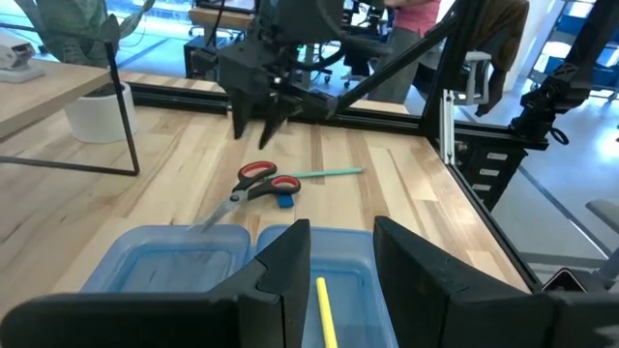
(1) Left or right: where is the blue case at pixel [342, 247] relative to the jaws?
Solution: Right, I think.
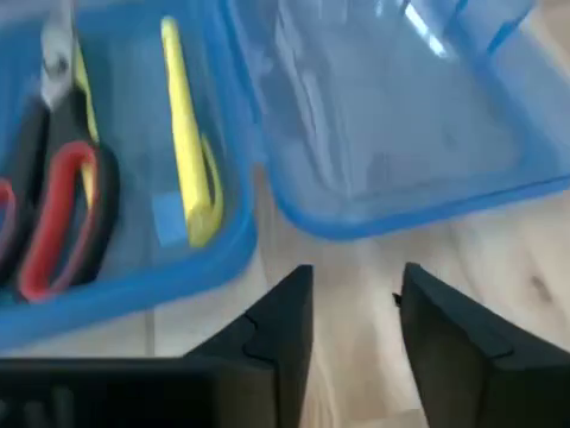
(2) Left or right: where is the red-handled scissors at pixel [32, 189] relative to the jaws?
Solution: Left, I think.
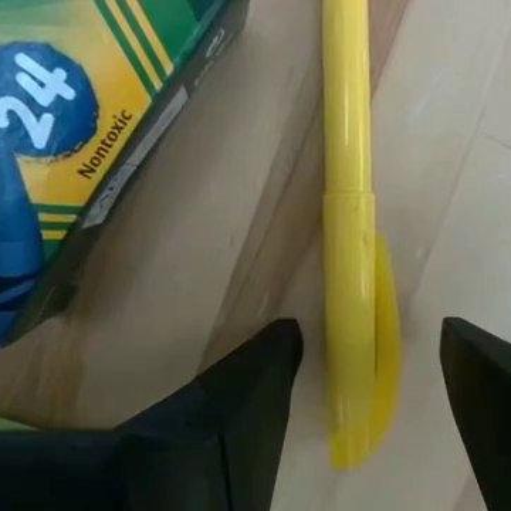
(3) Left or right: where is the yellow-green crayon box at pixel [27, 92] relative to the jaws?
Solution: Left, I think.
